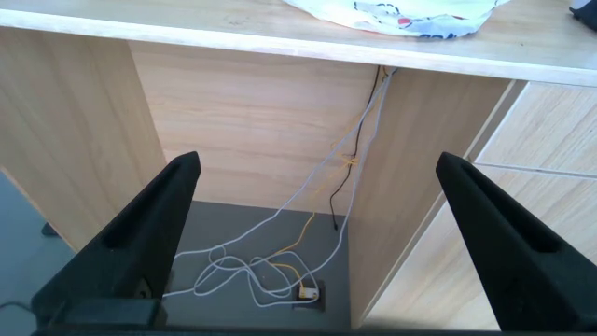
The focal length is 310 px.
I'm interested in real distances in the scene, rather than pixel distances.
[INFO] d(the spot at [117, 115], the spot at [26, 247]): 32.6 inches
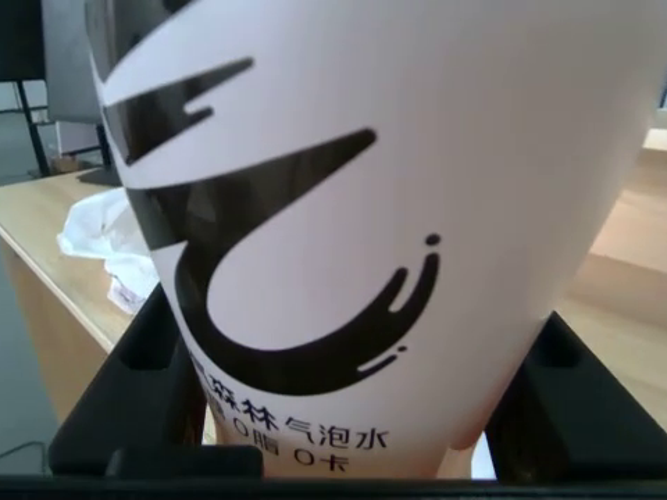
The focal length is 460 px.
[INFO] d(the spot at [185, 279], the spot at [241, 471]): 1.1 inches
